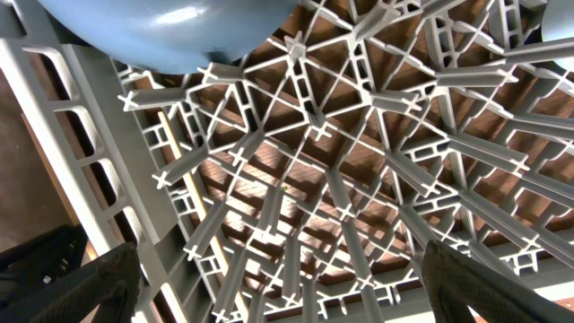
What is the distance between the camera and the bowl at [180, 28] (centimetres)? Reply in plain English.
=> The z-distance from the camera to the bowl at [180, 28] is 15.3 cm.
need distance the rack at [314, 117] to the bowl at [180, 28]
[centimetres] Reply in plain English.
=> The bowl at [180, 28] lies at a distance from the rack at [314, 117] of about 11.9 cm.
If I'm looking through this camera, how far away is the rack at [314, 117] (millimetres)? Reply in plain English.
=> From the lens, the rack at [314, 117] is about 234 mm away.
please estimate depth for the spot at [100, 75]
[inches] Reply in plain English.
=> The camera sees the spot at [100, 75] at a depth of 8.8 in.
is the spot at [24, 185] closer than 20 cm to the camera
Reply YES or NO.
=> NO
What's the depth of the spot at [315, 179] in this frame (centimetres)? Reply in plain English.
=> The camera is separated from the spot at [315, 179] by 26.9 cm.
